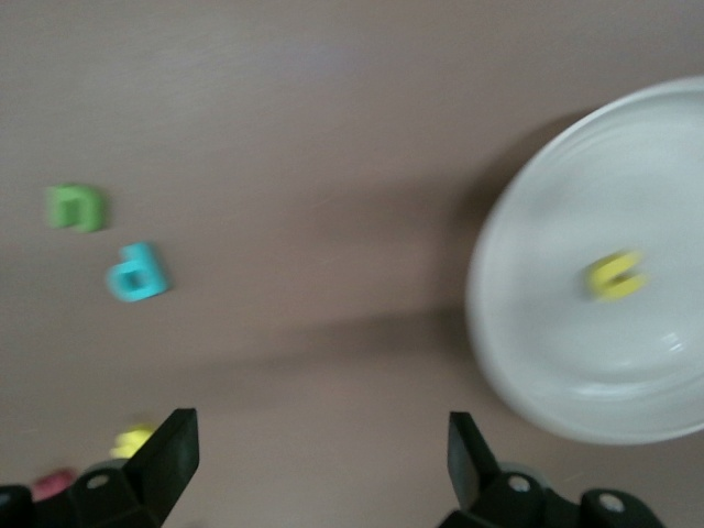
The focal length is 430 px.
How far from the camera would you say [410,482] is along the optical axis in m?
0.293

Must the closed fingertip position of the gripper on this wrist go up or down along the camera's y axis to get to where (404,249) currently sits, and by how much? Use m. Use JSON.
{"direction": "up", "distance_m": 0.069}

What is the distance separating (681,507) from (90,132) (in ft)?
1.469

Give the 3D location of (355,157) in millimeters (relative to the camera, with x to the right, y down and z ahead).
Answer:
(1, -58, 230)

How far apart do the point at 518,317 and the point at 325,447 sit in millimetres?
152

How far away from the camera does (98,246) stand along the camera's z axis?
0.805 feet

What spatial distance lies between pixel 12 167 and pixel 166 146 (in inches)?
3.44

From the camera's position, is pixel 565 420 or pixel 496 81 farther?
pixel 565 420

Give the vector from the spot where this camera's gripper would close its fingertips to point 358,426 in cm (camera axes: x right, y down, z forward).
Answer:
(1.3, 4.6, 11.6)

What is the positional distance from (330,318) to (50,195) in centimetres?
17.2

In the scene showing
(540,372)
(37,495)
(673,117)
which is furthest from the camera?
(37,495)

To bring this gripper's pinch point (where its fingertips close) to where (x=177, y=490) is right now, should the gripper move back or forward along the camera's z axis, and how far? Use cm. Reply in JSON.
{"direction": "back", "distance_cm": 3.1}

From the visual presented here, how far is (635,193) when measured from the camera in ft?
0.744

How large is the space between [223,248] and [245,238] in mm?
14

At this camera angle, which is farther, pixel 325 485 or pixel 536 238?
pixel 325 485

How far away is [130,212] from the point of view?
23.9cm

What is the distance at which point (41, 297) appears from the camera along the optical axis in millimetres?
254

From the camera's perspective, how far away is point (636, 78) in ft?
0.711

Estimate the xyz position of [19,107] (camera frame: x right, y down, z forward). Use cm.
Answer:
(-17.8, -8.4, 22.3)

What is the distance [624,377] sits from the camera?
0.260 meters

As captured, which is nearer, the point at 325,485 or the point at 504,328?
the point at 504,328

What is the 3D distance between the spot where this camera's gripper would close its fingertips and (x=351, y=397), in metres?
0.113

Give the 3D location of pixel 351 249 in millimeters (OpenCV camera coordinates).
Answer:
(-2, -9, 245)

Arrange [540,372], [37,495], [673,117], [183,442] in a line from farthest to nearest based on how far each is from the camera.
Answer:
1. [37,495]
2. [540,372]
3. [673,117]
4. [183,442]

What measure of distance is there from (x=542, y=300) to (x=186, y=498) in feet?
0.904

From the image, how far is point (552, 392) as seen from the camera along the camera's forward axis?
26.0 centimetres

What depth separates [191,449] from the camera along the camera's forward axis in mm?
144
